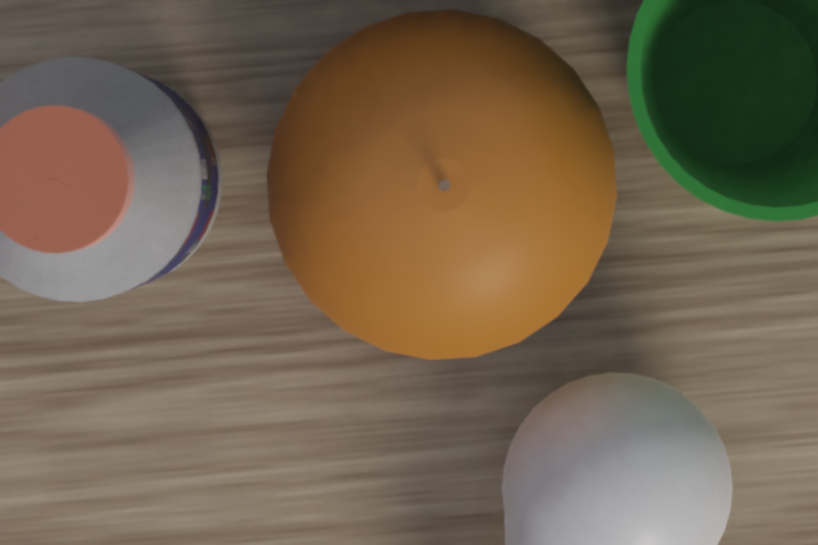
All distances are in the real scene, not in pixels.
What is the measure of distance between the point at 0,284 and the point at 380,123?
0.124m

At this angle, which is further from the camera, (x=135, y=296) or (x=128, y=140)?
(x=135, y=296)

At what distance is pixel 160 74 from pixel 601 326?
0.409 feet

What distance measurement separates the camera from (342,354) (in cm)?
65.5

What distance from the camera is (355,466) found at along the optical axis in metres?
0.655

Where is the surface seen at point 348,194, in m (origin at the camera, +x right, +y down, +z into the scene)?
(-0.013, -0.017, 0.583)

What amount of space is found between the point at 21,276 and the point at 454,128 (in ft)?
0.324

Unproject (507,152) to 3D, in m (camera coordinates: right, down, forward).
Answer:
(0.021, -0.026, 0.581)

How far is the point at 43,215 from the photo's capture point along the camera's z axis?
54.0 cm

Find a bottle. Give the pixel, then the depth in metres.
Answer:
(100, 179), 0.539 metres

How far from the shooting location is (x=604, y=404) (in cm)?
61.2

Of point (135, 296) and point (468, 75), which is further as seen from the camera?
point (135, 296)

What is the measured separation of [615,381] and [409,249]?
68mm

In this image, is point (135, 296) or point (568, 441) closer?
point (568, 441)

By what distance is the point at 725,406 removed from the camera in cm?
65.5

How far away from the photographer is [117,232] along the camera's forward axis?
55.6 centimetres

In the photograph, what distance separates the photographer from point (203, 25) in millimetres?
652

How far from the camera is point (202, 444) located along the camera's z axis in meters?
0.655
